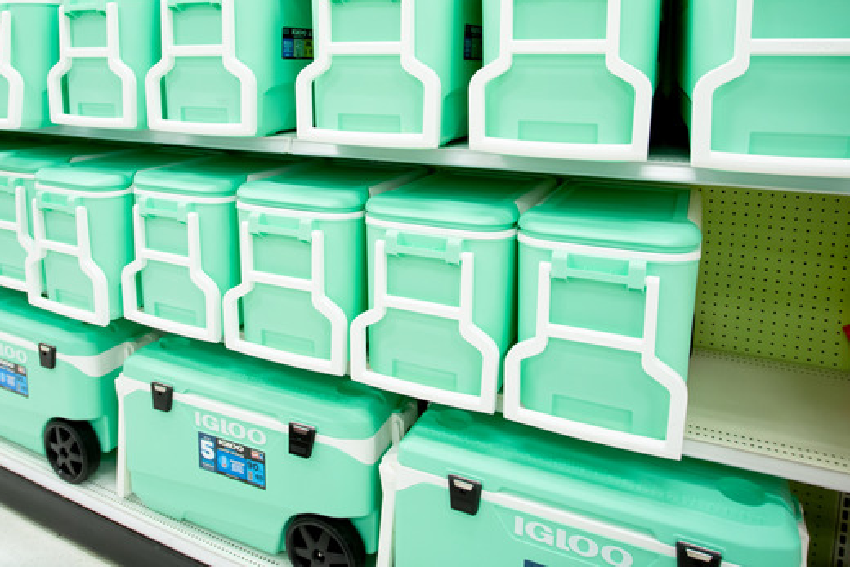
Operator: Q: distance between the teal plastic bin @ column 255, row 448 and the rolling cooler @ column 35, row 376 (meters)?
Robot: 0.718 meters
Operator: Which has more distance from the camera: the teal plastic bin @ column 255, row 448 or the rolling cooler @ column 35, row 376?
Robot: The rolling cooler
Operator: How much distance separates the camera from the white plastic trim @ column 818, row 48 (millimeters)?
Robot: 1161 millimeters
